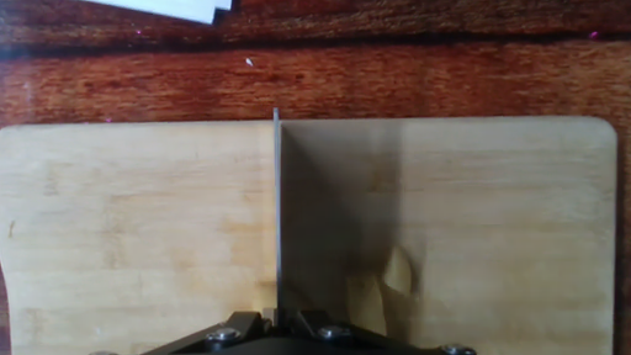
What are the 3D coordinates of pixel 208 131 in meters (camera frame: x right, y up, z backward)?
(-0.058, 0.025, -0.297)

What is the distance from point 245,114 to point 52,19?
0.394ft

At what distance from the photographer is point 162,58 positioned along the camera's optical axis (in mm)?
310

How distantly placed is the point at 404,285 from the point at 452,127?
8.9 cm

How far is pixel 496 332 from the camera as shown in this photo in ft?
1.027

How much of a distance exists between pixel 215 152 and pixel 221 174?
12 millimetres

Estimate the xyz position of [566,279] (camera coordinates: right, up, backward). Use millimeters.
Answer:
(136, -55, -313)

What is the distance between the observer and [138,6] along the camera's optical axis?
0.306 m

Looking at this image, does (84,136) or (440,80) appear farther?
(440,80)

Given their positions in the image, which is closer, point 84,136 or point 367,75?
point 84,136

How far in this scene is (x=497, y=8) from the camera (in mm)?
317

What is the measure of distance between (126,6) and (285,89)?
100mm

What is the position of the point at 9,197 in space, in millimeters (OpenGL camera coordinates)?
(-165, -11, -295)

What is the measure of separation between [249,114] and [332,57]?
0.057m

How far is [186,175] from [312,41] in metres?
0.103

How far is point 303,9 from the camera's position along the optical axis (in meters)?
0.312

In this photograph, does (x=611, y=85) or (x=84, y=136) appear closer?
(x=84, y=136)

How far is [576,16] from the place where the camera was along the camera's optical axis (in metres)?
0.320

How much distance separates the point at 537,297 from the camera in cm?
31.3

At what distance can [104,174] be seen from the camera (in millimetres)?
296

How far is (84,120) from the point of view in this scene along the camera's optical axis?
1.017 feet
